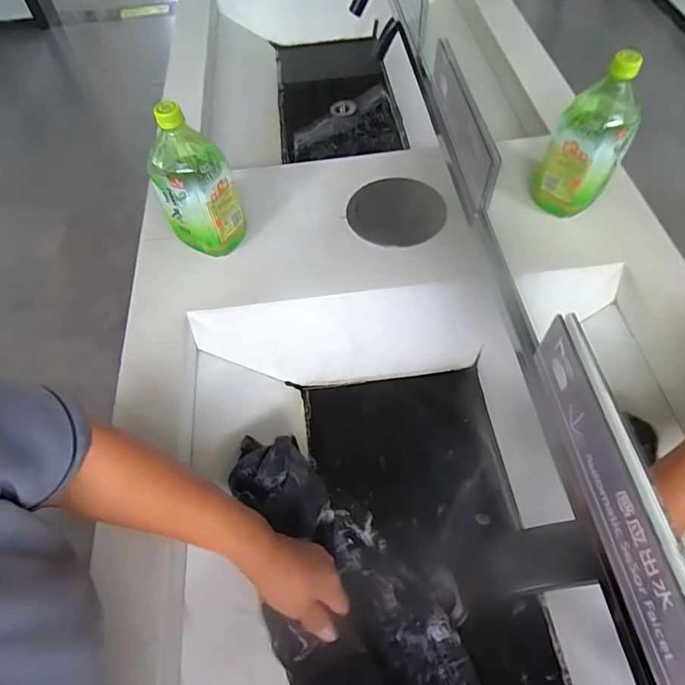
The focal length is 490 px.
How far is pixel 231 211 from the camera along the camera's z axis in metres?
0.633

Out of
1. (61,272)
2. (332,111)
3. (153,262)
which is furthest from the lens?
(61,272)

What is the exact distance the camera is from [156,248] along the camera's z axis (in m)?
0.625

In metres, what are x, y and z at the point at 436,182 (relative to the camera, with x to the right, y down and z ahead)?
(0.141, -0.241, 0.744)

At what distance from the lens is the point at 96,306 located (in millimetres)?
1869

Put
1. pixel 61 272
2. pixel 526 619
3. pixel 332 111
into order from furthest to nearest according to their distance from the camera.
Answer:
pixel 61 272
pixel 332 111
pixel 526 619

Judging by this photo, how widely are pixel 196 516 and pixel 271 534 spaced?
8.3cm

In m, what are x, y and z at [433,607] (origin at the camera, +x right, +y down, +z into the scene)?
(0.102, 0.299, 0.540)

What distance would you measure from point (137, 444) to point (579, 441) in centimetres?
33.8

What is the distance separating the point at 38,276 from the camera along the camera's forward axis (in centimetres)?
194.9

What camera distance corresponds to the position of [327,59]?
1.271 m

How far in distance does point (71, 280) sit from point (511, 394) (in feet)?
6.230

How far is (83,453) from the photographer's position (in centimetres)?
36.8

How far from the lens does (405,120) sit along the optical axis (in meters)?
1.030

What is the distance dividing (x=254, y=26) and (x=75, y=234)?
1.278 meters

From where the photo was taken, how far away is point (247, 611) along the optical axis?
0.507 meters

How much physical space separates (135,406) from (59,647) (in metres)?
0.324

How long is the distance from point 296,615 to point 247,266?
1.448 feet

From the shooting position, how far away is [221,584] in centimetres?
50.6

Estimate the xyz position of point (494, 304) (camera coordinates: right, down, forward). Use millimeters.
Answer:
(204, -50, 656)

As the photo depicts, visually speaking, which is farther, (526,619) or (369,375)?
(369,375)

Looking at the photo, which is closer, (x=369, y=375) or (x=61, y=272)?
(x=369, y=375)

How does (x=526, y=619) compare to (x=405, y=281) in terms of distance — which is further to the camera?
(x=405, y=281)
